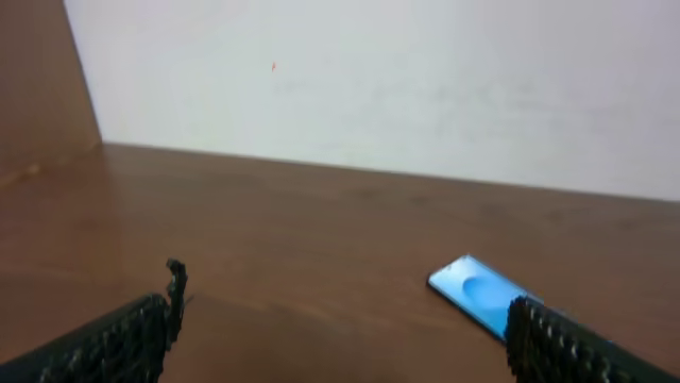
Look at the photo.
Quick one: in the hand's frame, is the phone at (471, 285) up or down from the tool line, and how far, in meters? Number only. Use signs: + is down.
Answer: 0.174
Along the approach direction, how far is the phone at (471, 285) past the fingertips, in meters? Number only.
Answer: 0.210
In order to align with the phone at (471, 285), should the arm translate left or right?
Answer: right
